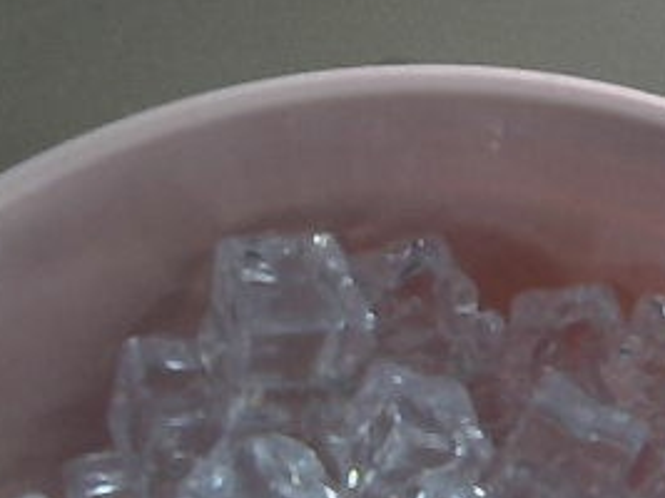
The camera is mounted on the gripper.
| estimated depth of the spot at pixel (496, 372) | 189 mm |
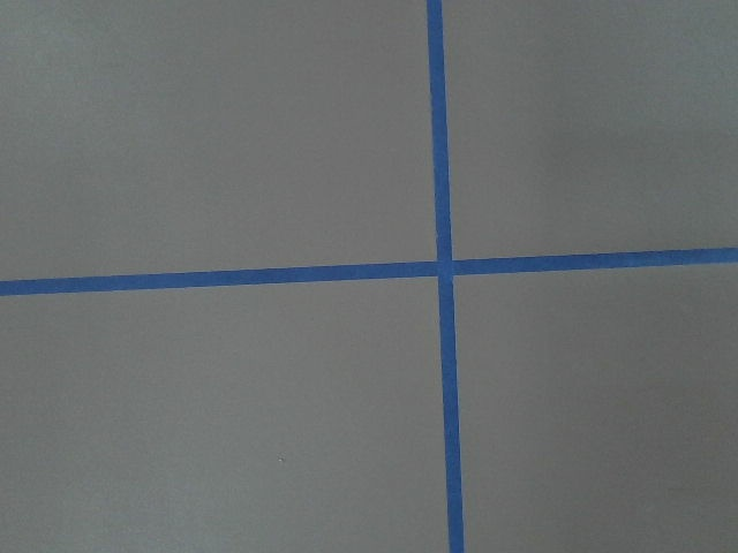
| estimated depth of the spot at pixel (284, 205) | 353 mm |
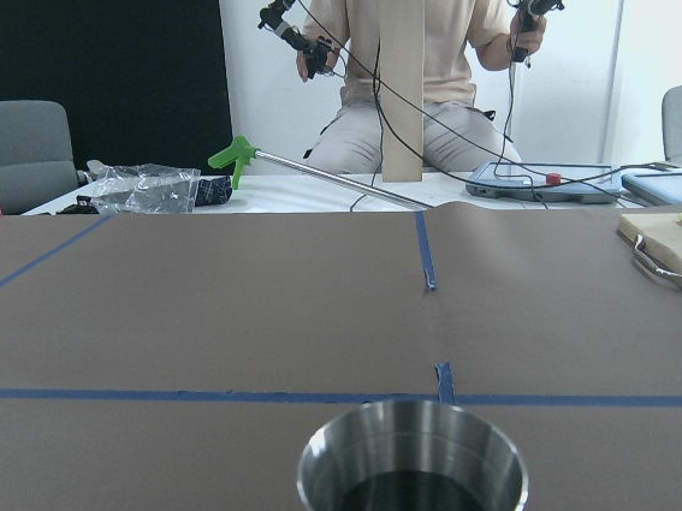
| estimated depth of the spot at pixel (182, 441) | 306 mm |
